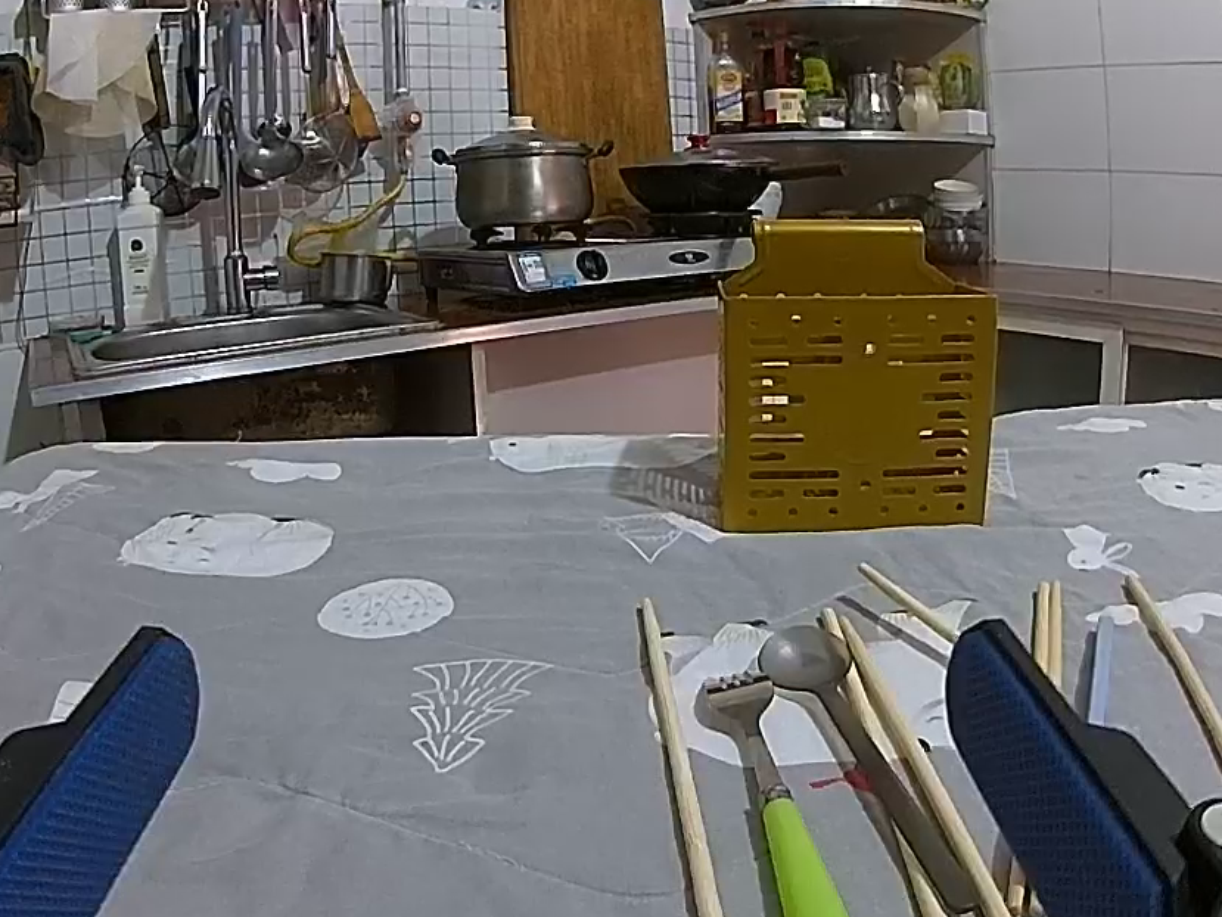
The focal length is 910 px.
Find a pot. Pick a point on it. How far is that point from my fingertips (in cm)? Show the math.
Where the fingertips would meet: at (564, 619), depth ≈ 13.1 cm
Pot: at (524, 180), depth ≈ 152.1 cm
Forward = object depth - fingertip depth = 152.1 - 13.1 = 139.0 cm
Right of the fingertips ≈ -7.1 cm
Down from the fingertips ≈ -37.4 cm
Total distance = sqrt(forward^2 + right^2 + down^2) = sqrt(139.0^2 + (-7.1)^2 + (-37.4)^2) = 144.1 cm
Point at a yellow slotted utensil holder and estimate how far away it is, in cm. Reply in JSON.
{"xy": [855, 397], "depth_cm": 46.6}
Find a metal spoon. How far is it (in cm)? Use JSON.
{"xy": [807, 662], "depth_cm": 32.8}
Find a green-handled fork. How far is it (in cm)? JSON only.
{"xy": [792, 844], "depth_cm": 22.2}
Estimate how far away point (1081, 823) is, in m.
0.070
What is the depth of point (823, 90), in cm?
212.4
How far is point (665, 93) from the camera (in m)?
2.107
